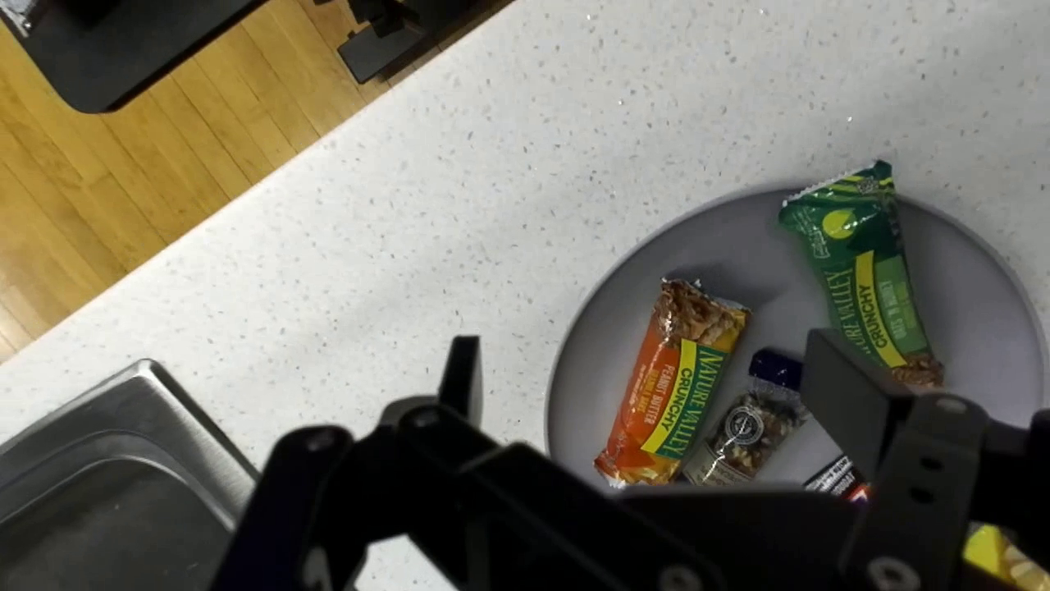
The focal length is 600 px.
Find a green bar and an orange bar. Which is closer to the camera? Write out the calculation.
Green bar: pixel (853, 254), depth ≈ 27.9 cm
Orange bar: pixel (655, 394), depth ≈ 31.4 cm
Comparison: 27.9 < 31.4
Closer to the camera: green bar
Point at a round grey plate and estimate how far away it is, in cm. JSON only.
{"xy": [582, 361], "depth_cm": 33.0}
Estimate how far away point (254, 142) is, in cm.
118.7
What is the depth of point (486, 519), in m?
0.090
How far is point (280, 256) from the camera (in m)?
0.332
